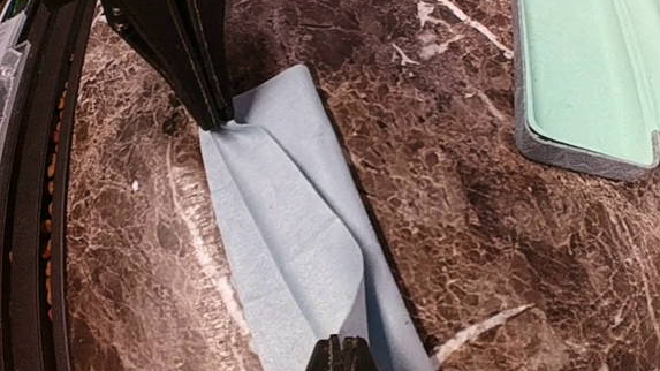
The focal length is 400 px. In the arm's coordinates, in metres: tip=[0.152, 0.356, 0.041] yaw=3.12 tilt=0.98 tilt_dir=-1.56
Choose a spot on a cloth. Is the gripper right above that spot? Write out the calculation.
Cloth: at (287, 194)
Spot straight below the gripper: (346, 357)
Gap right in the image ≈ -0.021 m
Gap up in the image ≈ 0.060 m
Image right, in the arm's axes = (cos(yaw), sin(yaw)) = (cos(3.12), sin(3.12)) = (-1.000, 0.022)
Image up, in the arm's axes = (-sin(yaw), cos(yaw)) = (-0.022, -1.000)
Move = gap right × image right + gap up × image up = -0.021 × (-1.000, 0.022) + 0.060 × (-0.022, -1.000) = (0.020, -0.060) m
New position = tip + move = (0.152, 0.356) + (0.020, -0.060) = (0.172, 0.296) m
Length of the move = √(0.020² + (-0.060)²) = 0.063 m
Lined up (within 0.02 m)? 0.063 ≥ 0.02, so no
